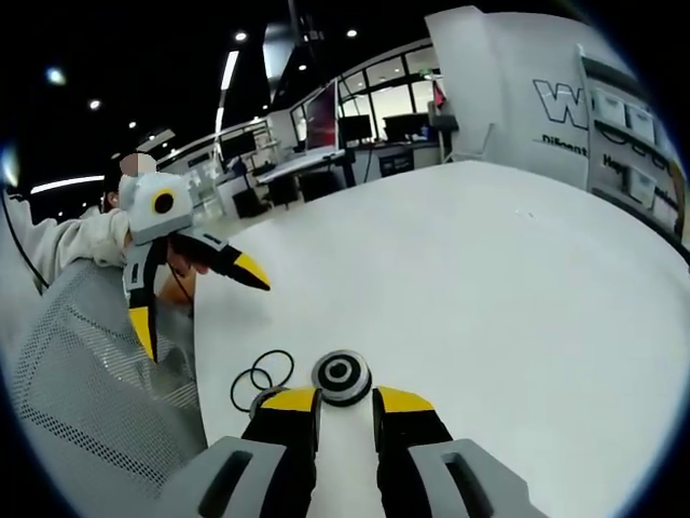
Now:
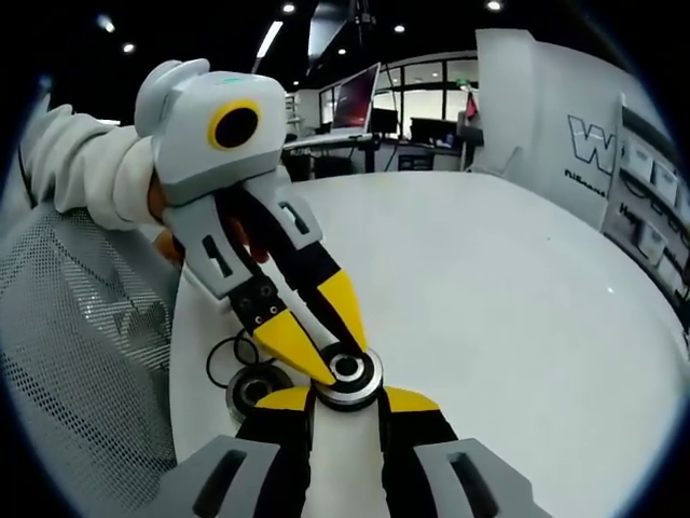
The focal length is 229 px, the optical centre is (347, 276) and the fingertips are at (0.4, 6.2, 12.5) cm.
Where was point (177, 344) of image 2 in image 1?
[202, 379]
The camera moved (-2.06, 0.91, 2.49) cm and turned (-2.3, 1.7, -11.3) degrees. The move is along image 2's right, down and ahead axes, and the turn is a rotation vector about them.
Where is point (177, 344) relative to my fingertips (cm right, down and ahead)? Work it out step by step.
Match in image 1: (202, 379)
Lens distortion: too large to triangulate
Depth by eye: about 14.9 cm
Right of the camera: about -14.5 cm
Down from the camera: about 5.8 cm
Offset = (right, down, depth) - fingertips = (-14.5, 5.8, 14.9) - (0.4, 6.2, 12.5) = (-14.9, -0.4, 2.4) cm
Would the fingertips close on that exact spot? no
